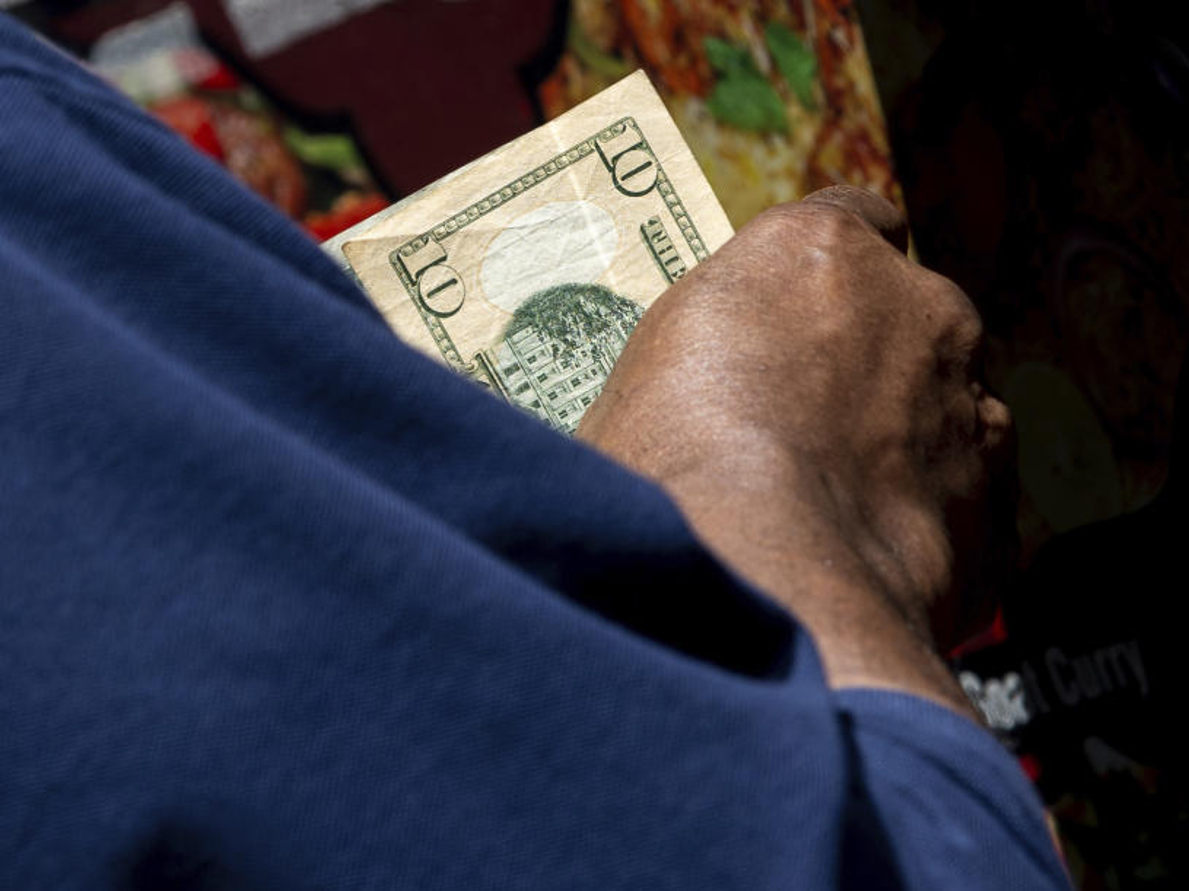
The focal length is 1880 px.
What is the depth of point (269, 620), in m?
0.196
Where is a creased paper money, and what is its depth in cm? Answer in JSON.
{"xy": [544, 250], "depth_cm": 35.9}
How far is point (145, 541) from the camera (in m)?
0.196
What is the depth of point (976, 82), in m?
0.398
